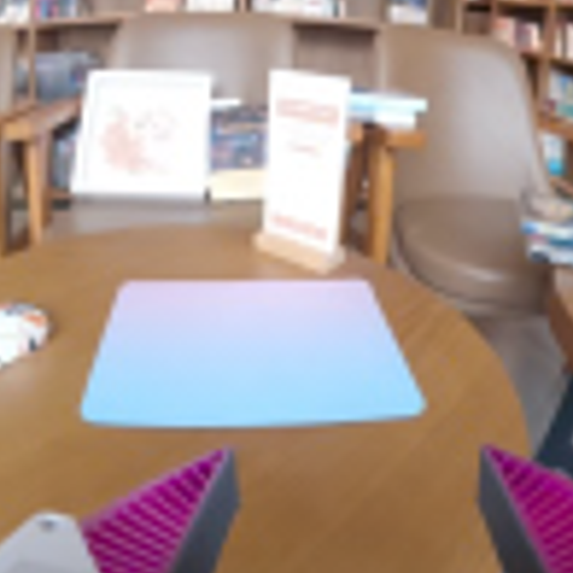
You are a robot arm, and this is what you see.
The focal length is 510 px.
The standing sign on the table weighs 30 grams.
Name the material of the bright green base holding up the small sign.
The base isn't green; it's light brown and looks like wood.
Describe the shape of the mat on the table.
The mat is a rectangle with rounded corners.
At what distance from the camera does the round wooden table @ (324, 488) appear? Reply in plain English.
Roughly 305 mm.
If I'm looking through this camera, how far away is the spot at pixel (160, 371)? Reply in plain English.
I'd estimate 397 mm.
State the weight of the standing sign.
30 grams
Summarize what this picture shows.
A gripper with magenta ridged pads reaches toward a pastel mat on a wooden table, with a standing sign, beige chairs and bookshelves behind it.
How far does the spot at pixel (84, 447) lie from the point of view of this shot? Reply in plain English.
About 322 mm from the camera.
